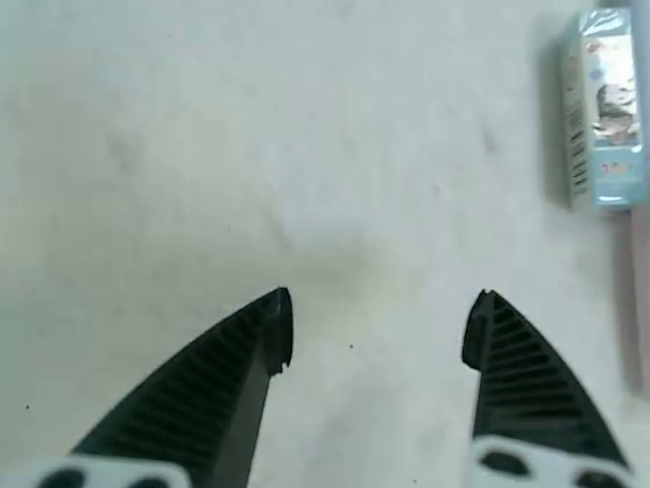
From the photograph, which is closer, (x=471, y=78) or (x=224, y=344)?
(x=224, y=344)

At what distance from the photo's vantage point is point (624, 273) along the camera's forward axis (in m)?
0.175

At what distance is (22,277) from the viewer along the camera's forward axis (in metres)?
0.189

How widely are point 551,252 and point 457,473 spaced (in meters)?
0.080

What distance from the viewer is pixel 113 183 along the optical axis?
19.0 centimetres

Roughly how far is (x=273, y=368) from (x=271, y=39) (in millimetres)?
125

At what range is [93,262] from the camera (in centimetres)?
18.8

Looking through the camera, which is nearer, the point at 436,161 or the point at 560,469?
the point at 560,469

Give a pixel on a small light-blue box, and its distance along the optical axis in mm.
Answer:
(605, 108), 170 mm

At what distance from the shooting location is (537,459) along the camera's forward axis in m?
0.079

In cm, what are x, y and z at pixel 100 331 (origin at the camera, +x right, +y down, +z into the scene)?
(-7.8, 3.0, 18.5)

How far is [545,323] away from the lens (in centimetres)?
17.6

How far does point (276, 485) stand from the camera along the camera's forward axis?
0.580ft

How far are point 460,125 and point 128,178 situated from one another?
0.120m

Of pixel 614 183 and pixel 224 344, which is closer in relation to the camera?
pixel 224 344

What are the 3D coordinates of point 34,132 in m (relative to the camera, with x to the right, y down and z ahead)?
(-0.107, -0.041, 0.194)

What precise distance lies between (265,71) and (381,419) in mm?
129

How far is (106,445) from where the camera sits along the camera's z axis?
0.281ft
